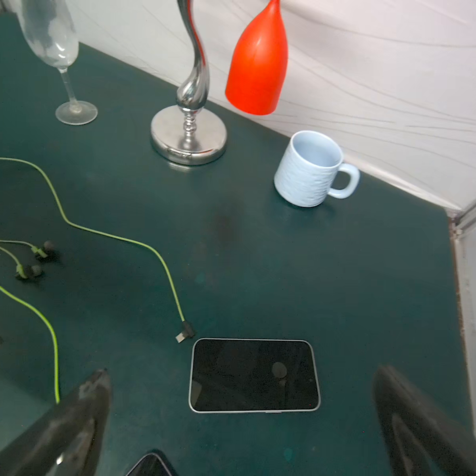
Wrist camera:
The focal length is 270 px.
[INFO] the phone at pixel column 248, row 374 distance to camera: 12.7 inches.
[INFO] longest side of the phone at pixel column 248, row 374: 6.2 inches.
